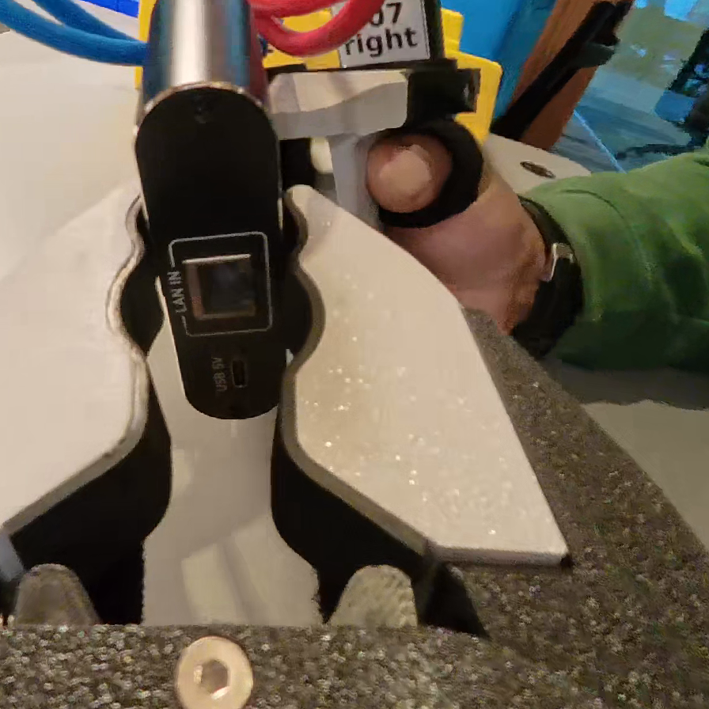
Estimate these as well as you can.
From where the picture was taken, the switch at pixel <219, 275> is about 11 cm away.
From the viewpoint of this photo, the spot at <123, 134> is 40 cm away.
The segment joining the spot at <123, 134> and the switch at pixel <219, 275> has a length of 35 cm.
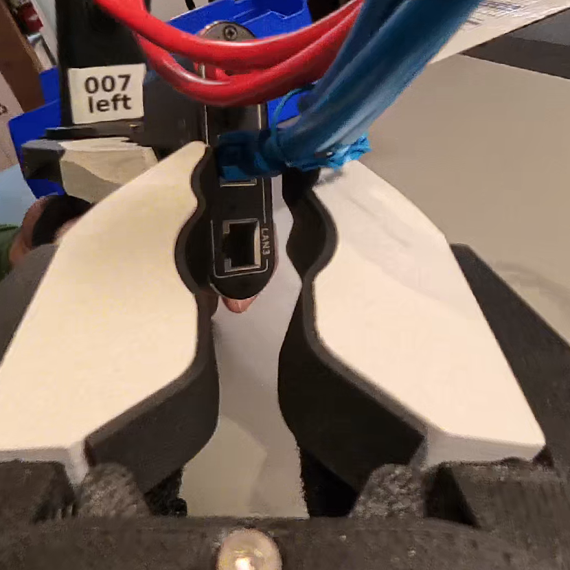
From where the picture was taken, the spot at <519, 275> is about 27 cm away.
From the viewpoint of this photo, the switch at pixel <240, 237> is 15 cm away.
The segment joining the spot at <551, 128> and the switch at pixel <240, 237> has a length of 29 cm.
